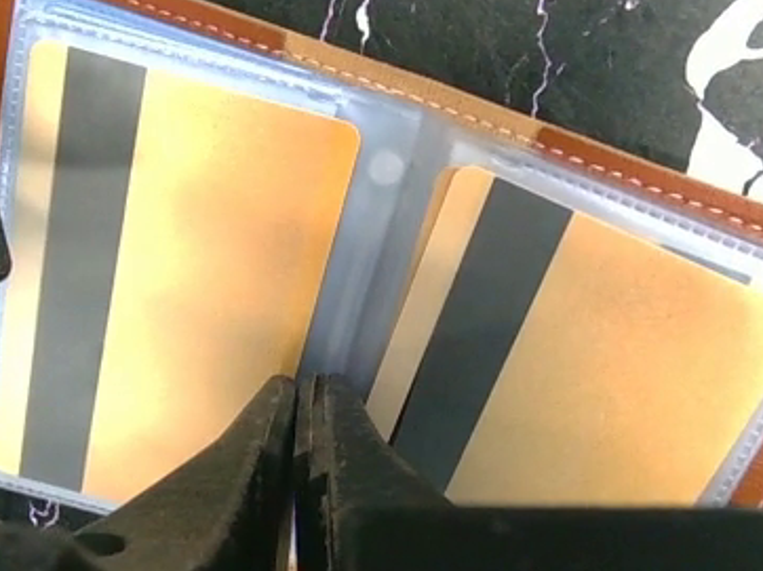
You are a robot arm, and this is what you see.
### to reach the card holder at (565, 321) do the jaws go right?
yes

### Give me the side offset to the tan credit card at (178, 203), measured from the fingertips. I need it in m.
0.020 to the left

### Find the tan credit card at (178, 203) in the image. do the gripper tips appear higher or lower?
lower

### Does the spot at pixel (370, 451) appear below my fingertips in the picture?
yes

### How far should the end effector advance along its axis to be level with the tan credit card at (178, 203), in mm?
20

